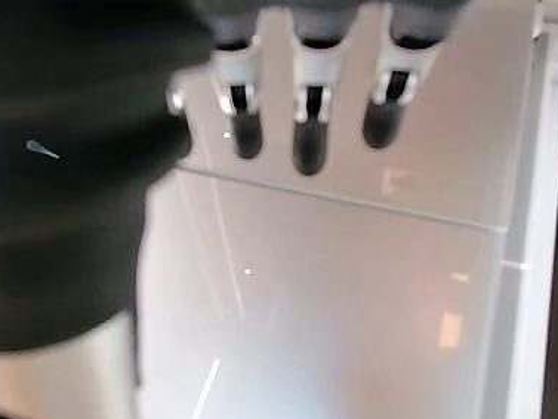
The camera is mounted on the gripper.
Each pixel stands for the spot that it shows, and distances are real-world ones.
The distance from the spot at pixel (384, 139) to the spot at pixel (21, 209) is 0.167 m.
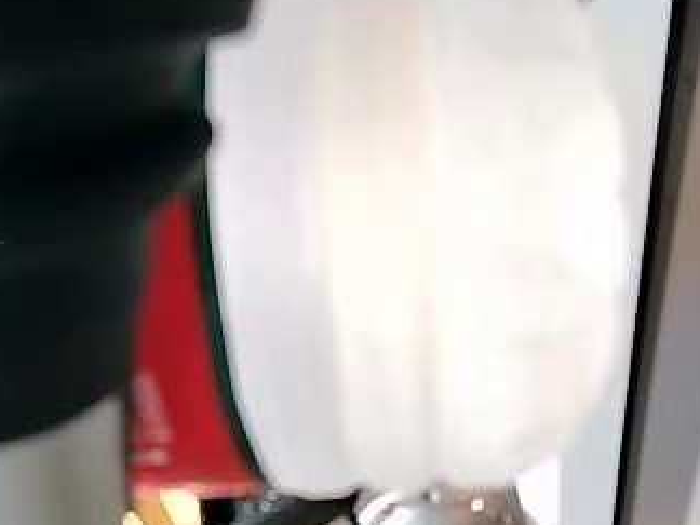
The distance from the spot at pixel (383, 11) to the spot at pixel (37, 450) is 0.056 m.
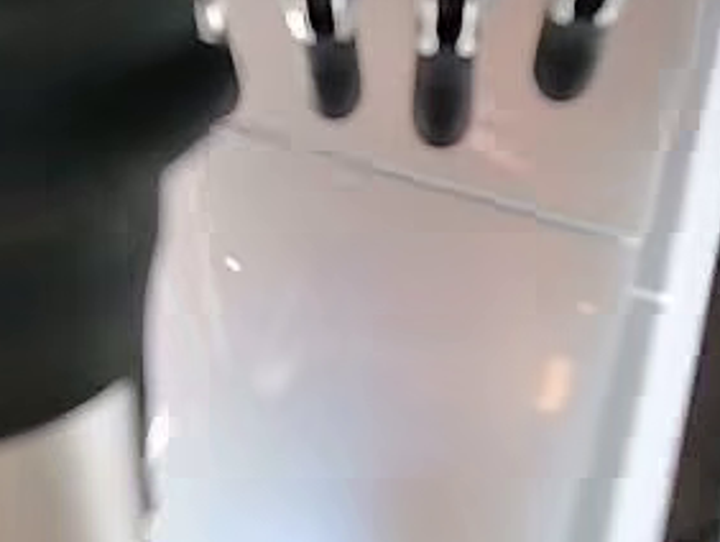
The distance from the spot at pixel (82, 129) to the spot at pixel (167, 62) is 0.009 m.
